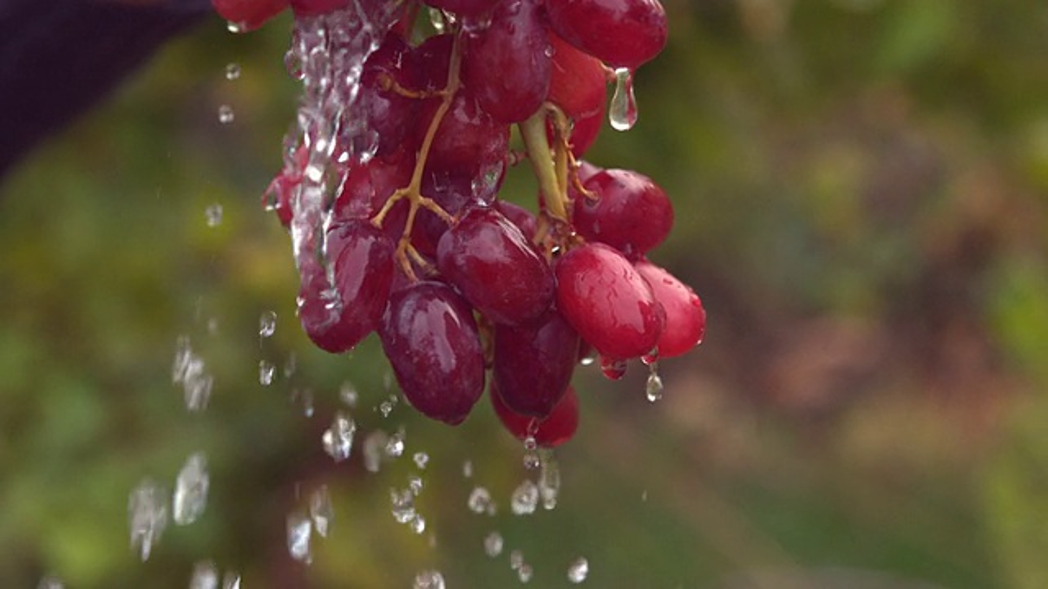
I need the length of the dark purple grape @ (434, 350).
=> 24 mm
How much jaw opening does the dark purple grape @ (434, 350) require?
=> 15 mm
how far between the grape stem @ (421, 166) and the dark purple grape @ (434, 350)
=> 31 mm
